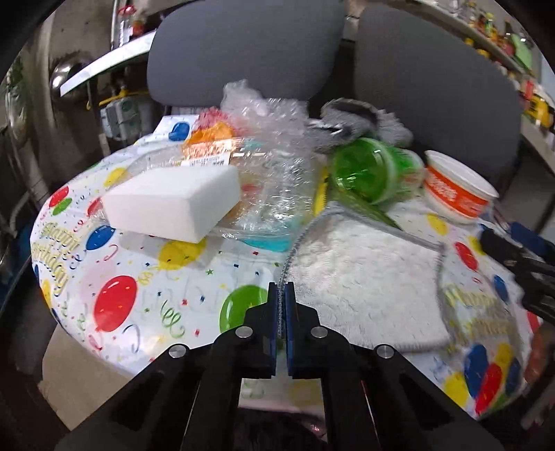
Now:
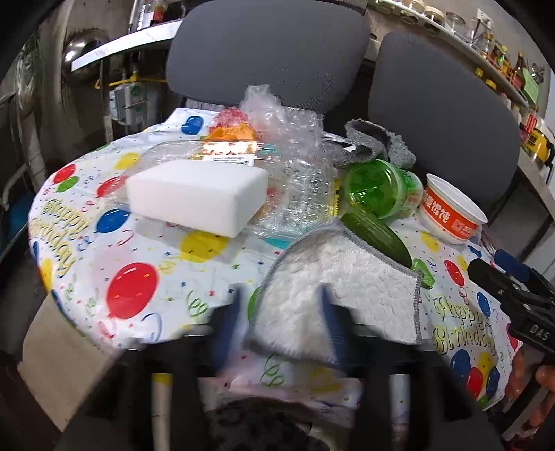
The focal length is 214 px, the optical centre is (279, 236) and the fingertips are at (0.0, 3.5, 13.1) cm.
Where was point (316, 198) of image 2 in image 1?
[296, 190]
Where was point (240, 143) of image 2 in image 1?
[217, 142]
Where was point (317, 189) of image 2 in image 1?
[298, 179]
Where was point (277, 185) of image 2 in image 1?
[255, 181]
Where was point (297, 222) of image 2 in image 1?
[275, 218]
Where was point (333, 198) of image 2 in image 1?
[315, 187]
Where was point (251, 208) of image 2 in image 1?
[220, 210]
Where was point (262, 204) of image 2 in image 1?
[236, 203]
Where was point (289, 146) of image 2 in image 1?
[268, 139]
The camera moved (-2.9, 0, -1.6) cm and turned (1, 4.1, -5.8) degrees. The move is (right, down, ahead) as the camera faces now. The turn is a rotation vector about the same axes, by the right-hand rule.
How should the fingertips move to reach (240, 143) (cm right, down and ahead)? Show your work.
In image 1: (217, 142)
Lens distortion: too large to triangulate
Depth by eye ≈ 24.0 cm
Right of the camera ≈ -4.7 cm
Down from the camera ≈ -11.3 cm
Offset = (right, down, depth) - fingertips = (-4.7, -11.3, 24.0) - (0.0, 3.5, 13.1) = (-4.7, -14.8, 10.9) cm
Would closing now pinch that exact spot? no
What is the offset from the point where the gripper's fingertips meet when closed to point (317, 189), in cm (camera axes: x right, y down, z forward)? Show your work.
In image 1: (298, 179)
Lens distortion: small
Corrected for the turn = (298, 179) rotated by (-1, -4.1, 5.8) degrees = (288, 185)
Parallax in x = 288 - 317 = -29 px
Pixels from centre = 288 - 279 = 9 px
Depth = (focal length * move right - pixels from centre * move ahead) / parallax = (214 * (-2.9) - 9 * (-1.6)) / (-29) = (-620.6 - (-14.4)) / (-29) = -606.2 / (-29) = 20.9 cm
Right of the camera ≈ 3.9 cm
Down from the camera ≈ -4.7 cm
Offset = (right, down, depth) - fingertips = (3.9, -4.7, 20.9) - (0.0, 3.5, 13.1) = (3.9, -8.2, 7.8) cm
Would closing now pinch that exact spot? no
